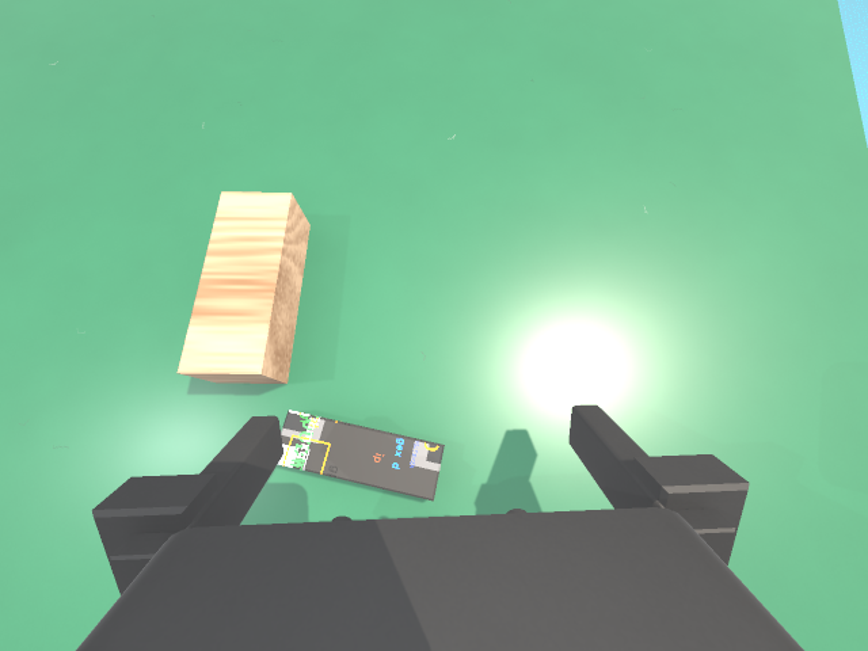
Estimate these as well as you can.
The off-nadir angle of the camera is 18 degrees.
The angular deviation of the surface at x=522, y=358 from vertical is 90 degrees.
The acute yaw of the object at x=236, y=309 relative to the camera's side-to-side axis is 89 degrees.
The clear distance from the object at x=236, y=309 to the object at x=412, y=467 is 1.3 centimeters.
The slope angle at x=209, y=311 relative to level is 0 degrees.
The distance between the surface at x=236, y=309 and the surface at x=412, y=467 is 9.3 centimeters.
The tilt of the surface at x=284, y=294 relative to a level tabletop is 90 degrees.
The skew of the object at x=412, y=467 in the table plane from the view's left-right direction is 12 degrees.
